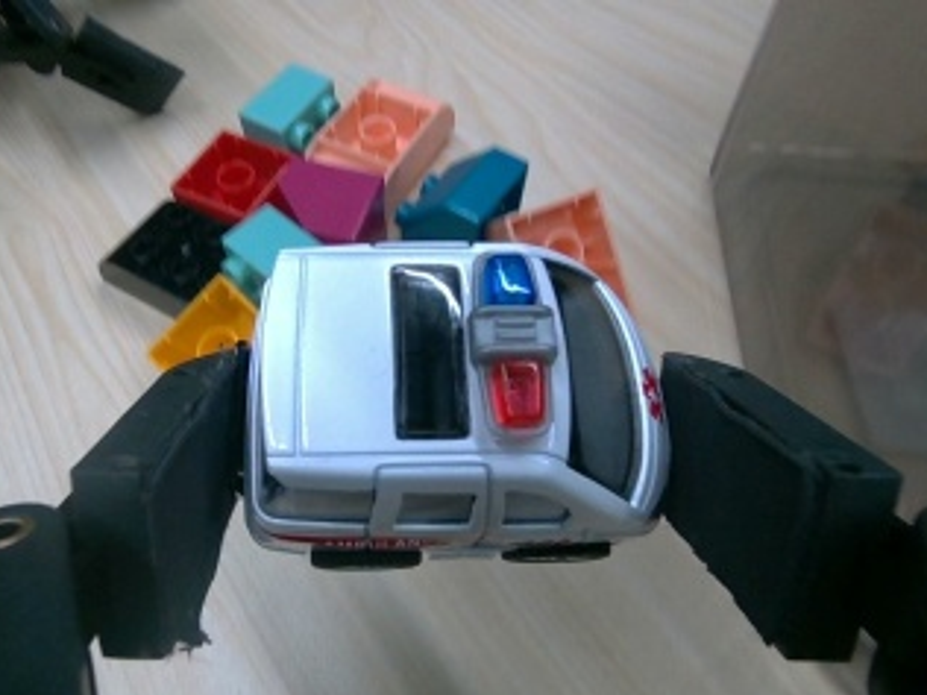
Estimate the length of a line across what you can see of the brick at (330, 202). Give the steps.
Real size ≈ 3.7 cm
Edges: (270, 194), (384, 210)
Size in pixels = √((384 - 270)² + (210 - 194)²) = 115 px
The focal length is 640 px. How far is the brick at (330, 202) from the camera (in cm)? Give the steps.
Depth = focal length × real size / size in pixels = 640 × 3.7 / 115 = 20.6 cm
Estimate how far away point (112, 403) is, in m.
0.197
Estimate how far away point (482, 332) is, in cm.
7.8
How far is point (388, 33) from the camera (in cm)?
28.9
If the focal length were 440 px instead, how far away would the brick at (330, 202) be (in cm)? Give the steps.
Depth = focal length × real size / size in pixels = 440 × 3.7 / 115 = 14.2 cm
